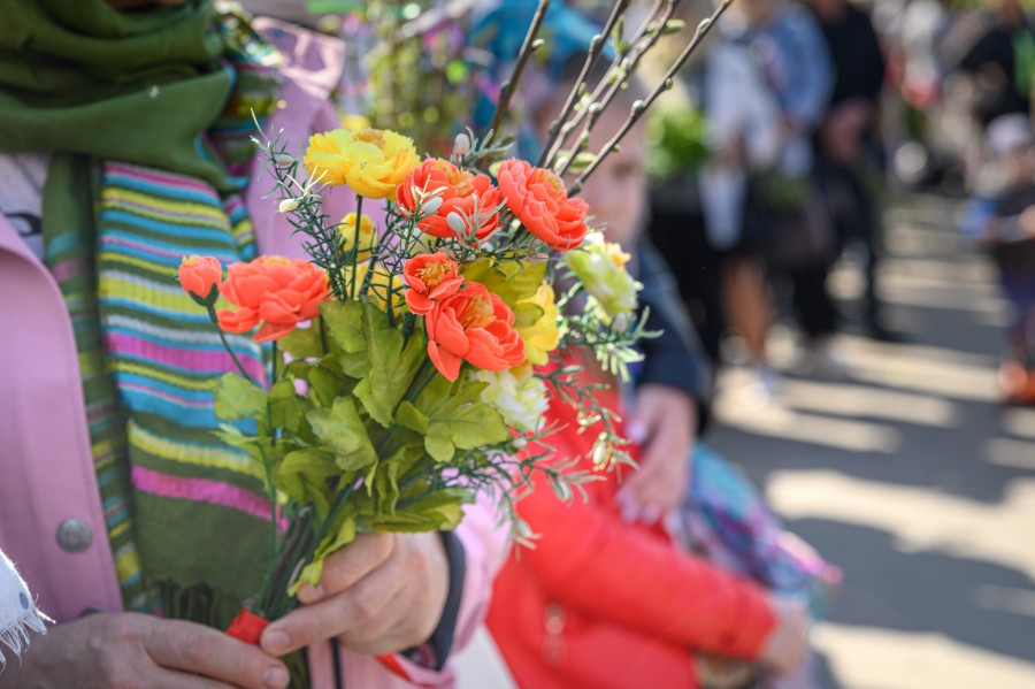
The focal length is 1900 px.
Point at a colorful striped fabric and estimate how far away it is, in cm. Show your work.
Location: (176, 380)
Endpoints: (148, 169), (211, 621)
Size in the image = √((211 − 148)² + (621 − 169)²) = 456 px
Actual size ≈ 30.6 cm
Distance = focal length × actual size ÷ size in the image = 1900 × 30.6 ÷ 456 = 127.5 cm
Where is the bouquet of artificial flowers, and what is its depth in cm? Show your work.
Location: (411, 343)
Endpoints: (231, 629), (545, 170)
Size in the image = √((545 − 231)² + (629 − 170)²) = 556 px
Actual size ≈ 33.7 cm
Distance = focal length × actual size ÷ size in the image = 1900 × 33.7 ÷ 556 = 115.2 cm
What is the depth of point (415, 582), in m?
1.274
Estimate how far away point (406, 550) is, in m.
1.267
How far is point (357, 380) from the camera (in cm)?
116.3
